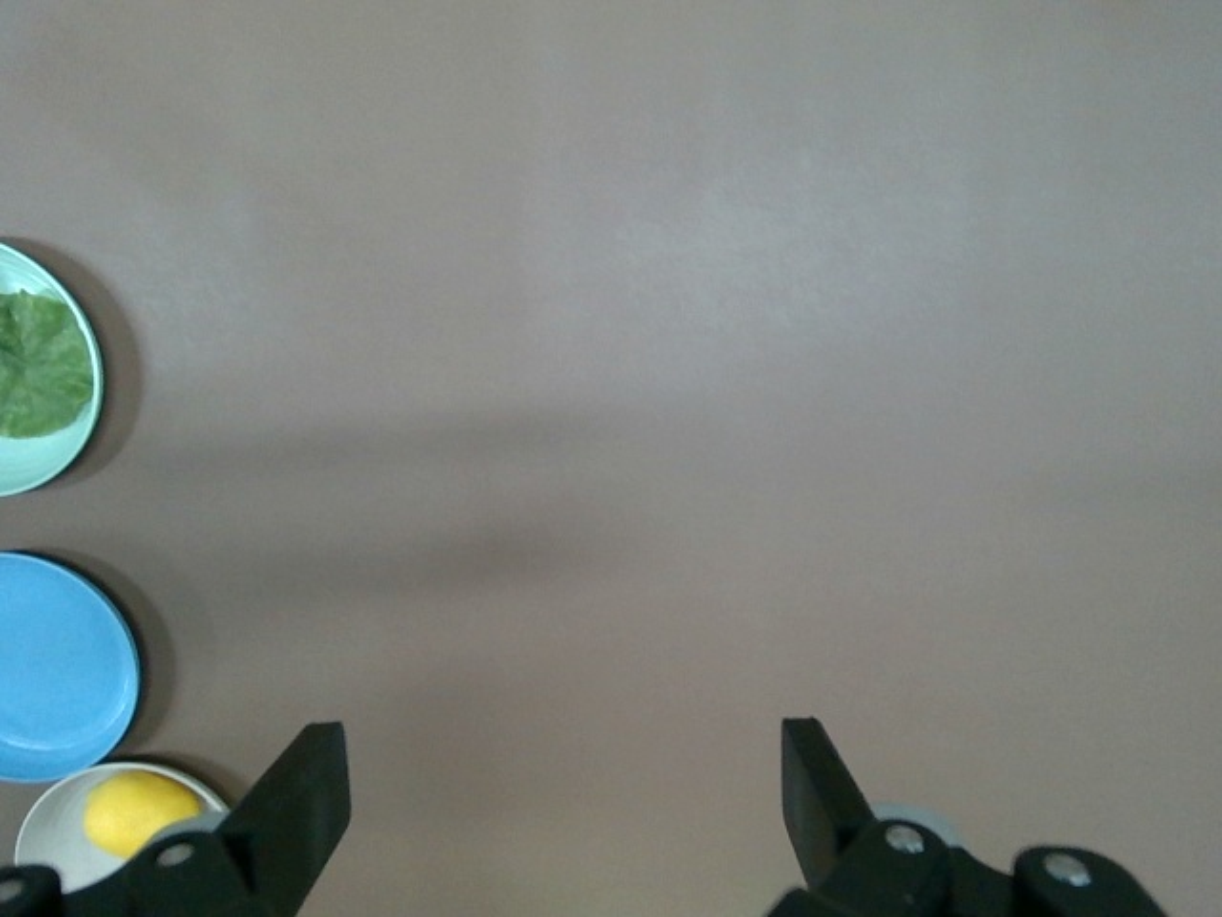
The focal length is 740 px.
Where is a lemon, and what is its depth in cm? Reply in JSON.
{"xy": [128, 807], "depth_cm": 60.1}
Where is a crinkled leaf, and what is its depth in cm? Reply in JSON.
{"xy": [44, 352], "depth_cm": 55.7}
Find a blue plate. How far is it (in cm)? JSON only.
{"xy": [69, 663], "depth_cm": 61.6}
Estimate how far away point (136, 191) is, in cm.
54.8
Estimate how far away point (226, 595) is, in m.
0.61
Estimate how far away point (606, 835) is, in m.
0.64
